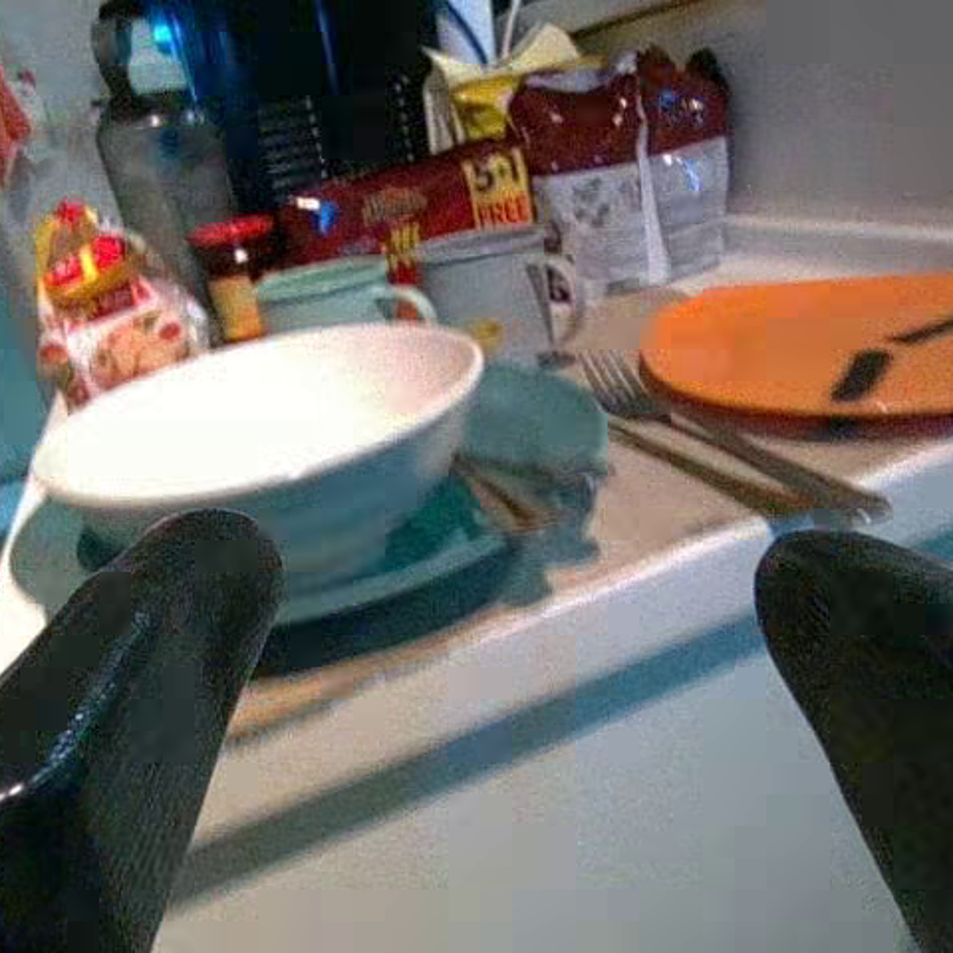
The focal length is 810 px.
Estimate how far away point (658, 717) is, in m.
0.320
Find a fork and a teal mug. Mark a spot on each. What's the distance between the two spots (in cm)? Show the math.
Fork: pixel (622, 396), depth ≈ 40.7 cm
Teal mug: pixel (344, 288), depth ≈ 43.2 cm
Gap in the image plane ≈ 15.5 cm
Depth gap = 43.2 − 40.7 = 2.5 cm
Total distance = √(gap in the image plane² + depth gap²) = √(15.5² + 2.5²) = 15.7 cm
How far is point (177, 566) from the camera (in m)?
0.080
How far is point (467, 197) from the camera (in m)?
0.571
